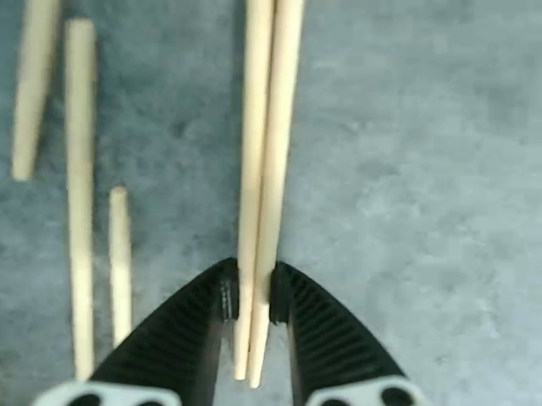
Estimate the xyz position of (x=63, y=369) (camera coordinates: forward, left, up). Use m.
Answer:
(0.139, 0.079, -0.060)

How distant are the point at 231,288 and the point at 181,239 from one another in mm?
22

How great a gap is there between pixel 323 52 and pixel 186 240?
0.07m

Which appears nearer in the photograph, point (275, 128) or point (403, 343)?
point (275, 128)

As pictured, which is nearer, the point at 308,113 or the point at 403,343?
the point at 308,113

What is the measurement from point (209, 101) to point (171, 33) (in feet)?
0.06

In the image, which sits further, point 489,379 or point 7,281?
point 489,379

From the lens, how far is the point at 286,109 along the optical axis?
97mm

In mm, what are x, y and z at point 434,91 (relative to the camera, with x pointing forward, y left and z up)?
(101, -40, 29)

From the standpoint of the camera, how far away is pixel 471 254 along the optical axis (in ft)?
0.41

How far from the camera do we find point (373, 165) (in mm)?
109

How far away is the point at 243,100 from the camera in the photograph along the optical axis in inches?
3.87

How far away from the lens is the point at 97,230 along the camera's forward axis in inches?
4.51

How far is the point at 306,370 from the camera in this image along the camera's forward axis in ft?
0.28

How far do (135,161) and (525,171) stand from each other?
113mm

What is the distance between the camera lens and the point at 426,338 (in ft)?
0.47

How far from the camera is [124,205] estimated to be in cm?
11.1
